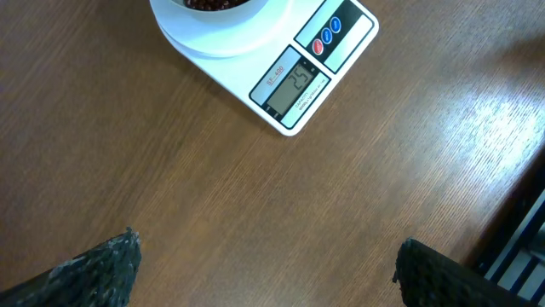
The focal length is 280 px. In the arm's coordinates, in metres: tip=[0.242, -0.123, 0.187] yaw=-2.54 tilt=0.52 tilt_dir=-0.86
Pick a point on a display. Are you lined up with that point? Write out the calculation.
Display: at (300, 77)
Going straight down, the gripper lands at: (282, 198)
Error right in the picture ≈ 0.017 m
Error up in the picture ≈ 0.124 m
Picture right, in the arm's axes = (cos(yaw), sin(yaw)) = (cos(-2.54), sin(-2.54)) = (-0.824, -0.566)
Picture up, in the arm's axes = (-sin(yaw), cos(yaw)) = (0.566, -0.824)
Move = error right × picture right + error up × picture up = 0.017 × (-0.824, -0.566) + 0.124 × (0.566, -0.824) = (0.056, -0.112) m
Goal = tip + move = (0.242, -0.123) + (0.056, -0.112) = (0.298, -0.235) m
Length of the move = √(0.056² + (-0.112)²) = 0.125 m
Lined up (within 0.02 m)? 0.125 ≥ 0.02, so no
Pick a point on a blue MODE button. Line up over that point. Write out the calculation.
Blue MODE button: at (335, 25)
Going straight down, the gripper lands at: (282, 198)
Error right in the picture ≈ 0.053 m
Error up in the picture ≈ 0.177 m
Picture right, in the arm's axes = (cos(yaw), sin(yaw)) = (cos(-2.54), sin(-2.54)) = (-0.824, -0.566)
Picture up, in the arm's axes = (-sin(yaw), cos(yaw)) = (0.566, -0.824)
Move = error right × picture right + error up × picture up = 0.053 × (-0.824, -0.566) + 0.177 × (0.566, -0.824) = (0.057, -0.176) m
Goal = tip + move = (0.242, -0.123) + (0.057, -0.176) = (0.299, -0.299) m
Length of the move = √(0.057² + (-0.176)²) = 0.185 m
Already lined up (within 0.02 m)? 0.185 ≥ 0.02, so no
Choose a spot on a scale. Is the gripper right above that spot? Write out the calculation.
Scale: at (278, 55)
Going straight down, the gripper lands at: (282, 198)
Error right in the picture ≈ -0.004 m
Error up in the picture ≈ 0.144 m
Picture right, in the arm's axes = (cos(yaw), sin(yaw)) = (cos(-2.54), sin(-2.54)) = (-0.824, -0.566)
Picture up, in the arm's axes = (-sin(yaw), cos(yaw)) = (0.566, -0.824)
Move = error right × picture right + error up × picture up = -0.004 × (-0.824, -0.566) + 0.144 × (0.566, -0.824) = (0.085, -0.116) m
Goal = tip + move = (0.242, -0.123) + (0.085, -0.116) = (0.327, -0.239) m
Length of the move = √(0.085² + (-0.116)²) = 0.144 m
Lined up (within 0.02 m)? 0.144 ≥ 0.02, so no
